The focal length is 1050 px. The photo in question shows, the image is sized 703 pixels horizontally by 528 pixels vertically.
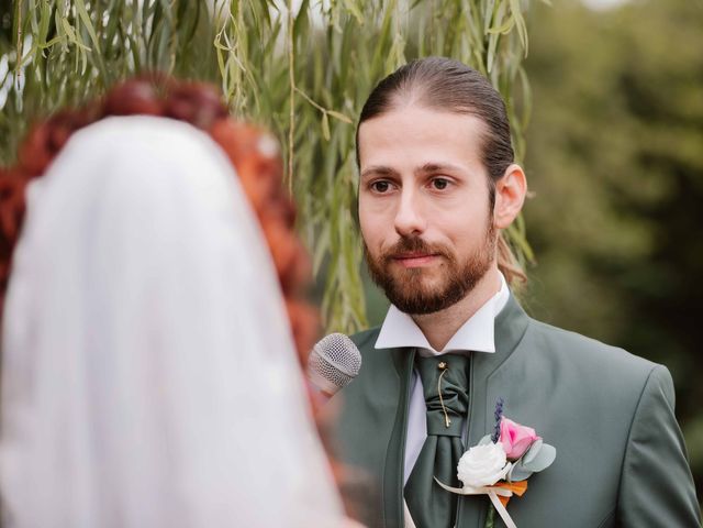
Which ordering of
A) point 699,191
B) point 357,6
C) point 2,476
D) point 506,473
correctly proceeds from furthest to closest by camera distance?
point 699,191, point 357,6, point 506,473, point 2,476

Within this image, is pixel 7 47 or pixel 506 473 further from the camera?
pixel 7 47

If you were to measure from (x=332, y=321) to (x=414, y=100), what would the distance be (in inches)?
42.0

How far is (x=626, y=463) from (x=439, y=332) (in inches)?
21.9

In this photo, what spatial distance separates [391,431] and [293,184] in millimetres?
1228

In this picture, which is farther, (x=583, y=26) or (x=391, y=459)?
(x=583, y=26)

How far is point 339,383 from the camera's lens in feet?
7.86

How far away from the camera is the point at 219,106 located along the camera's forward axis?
173 centimetres

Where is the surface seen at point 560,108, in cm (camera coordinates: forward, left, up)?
(1653, -330, 245)

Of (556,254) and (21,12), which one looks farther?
(556,254)

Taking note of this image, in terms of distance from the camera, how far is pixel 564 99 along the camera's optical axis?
16.7 m

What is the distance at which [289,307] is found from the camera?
1.65 meters

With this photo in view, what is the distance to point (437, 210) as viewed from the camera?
2.59 meters

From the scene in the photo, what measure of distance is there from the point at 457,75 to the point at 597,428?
3.23ft

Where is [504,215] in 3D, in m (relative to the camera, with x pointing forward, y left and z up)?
(2.79, -0.41, 0.13)

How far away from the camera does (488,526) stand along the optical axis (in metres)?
2.40

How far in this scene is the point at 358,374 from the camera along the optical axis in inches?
110

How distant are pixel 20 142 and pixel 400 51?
127cm

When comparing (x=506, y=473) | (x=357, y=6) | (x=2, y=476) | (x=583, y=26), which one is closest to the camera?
(x=2, y=476)

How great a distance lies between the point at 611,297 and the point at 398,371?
512 inches

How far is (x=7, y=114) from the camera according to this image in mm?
3482

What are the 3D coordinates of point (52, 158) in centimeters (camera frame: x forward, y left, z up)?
(166, 47, 17)

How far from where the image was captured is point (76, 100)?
321cm
